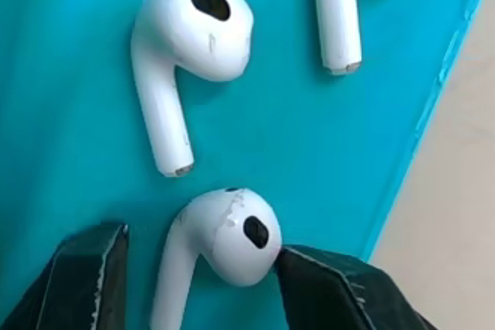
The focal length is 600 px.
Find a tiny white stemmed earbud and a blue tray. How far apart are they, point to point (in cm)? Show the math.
Tiny white stemmed earbud: at (209, 249), depth: about 9.3 cm
Blue tray: at (53, 135), depth: about 9.6 cm
Offset in the image plane: about 3.1 cm
Depth offset = 9.6 - 9.3 = 0.3 cm
Total distance = sqrt(offset in the image plane^2 + depth offset^2) = sqrt(3.1^2 + 0.3^2) = 3.1 cm
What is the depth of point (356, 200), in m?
0.108
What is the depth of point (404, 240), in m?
0.119
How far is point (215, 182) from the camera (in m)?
0.103
